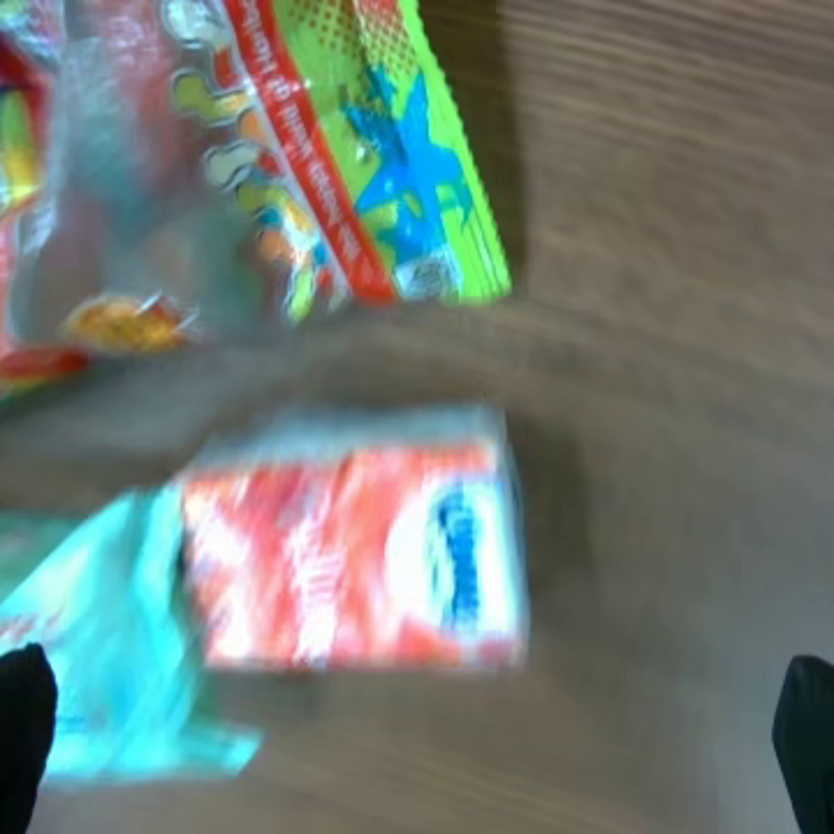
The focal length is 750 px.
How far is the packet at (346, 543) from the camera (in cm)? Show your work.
Real span ~ 6.9 cm
Edge pixels: (185, 552), (518, 534)
Span in pixels = sqrt((518 - 185)**2 + (552 - 534)**2) = 333 px
Distance = focal length * real span / span in pixels = 750 * 6.9 / 333 = 15.5 cm
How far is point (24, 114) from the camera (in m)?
0.145
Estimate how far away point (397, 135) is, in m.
0.142
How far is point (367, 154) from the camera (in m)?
0.142
